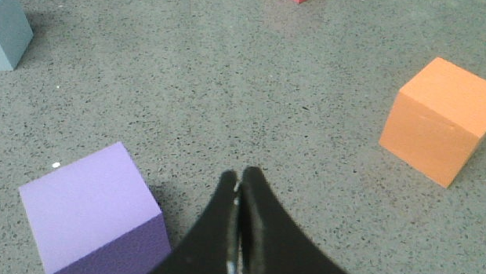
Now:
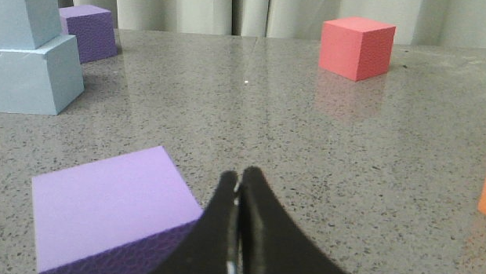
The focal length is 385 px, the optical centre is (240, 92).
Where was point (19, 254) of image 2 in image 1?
[18, 223]
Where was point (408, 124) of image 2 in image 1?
[339, 55]
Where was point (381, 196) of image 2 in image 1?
[306, 137]
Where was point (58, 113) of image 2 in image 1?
[14, 68]
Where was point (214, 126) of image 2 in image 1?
[166, 73]
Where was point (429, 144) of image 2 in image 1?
[353, 77]
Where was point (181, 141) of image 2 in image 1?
[137, 94]
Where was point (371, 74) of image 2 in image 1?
out of view
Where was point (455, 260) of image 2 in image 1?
[353, 190]
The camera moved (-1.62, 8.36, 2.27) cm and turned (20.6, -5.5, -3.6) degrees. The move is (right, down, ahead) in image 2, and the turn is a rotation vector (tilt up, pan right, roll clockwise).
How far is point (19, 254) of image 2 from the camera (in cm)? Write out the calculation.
In image 1: (18, 223)
Lens distortion: small
Corrected for the turn = (18, 223) rotated by (-20.6, 5.5, 3.6) degrees = (12, 377)
Shift in y = 377 - 254 = 123 px
Pixels from centre = 377 - 92 = 285 px
Depth = (focal length * move down - pixels from centre * move ahead) / shift = (385 * 8.36 - 285 * 2.27) / 123 = (3218.6 - 646.95) / 123 = 2571.65 / 123 = 20.9 cm
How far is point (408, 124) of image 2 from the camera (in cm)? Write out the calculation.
In image 1: (339, 55)
Lens distortion: small
Corrected for the turn = (339, 55) rotated by (-20.6, 5.5, 3.6) degrees = (382, 205)
Shift in y = 205 - 124 = 81 px
Pixels from centre = 205 - 92 = 113 px
Depth = (focal length * move down - pixels from centre * move ahead) / shift = (385 * 8.36 - 113 * 2.27) / 81 = (3218.6 - 256.51) / 81 = 2962.09 / 81 = 36.6 cm
